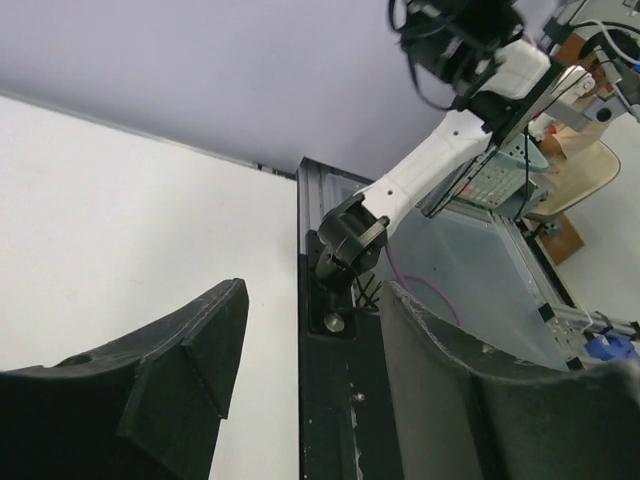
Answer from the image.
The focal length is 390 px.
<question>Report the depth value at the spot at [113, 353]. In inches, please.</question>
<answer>3.0 in.</answer>
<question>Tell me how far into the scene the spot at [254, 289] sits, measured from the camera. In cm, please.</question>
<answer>Somewhere near 54.6 cm.</answer>
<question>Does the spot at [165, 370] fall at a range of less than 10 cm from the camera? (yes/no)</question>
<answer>Yes</answer>
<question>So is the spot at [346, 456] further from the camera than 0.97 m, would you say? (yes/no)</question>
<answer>No</answer>
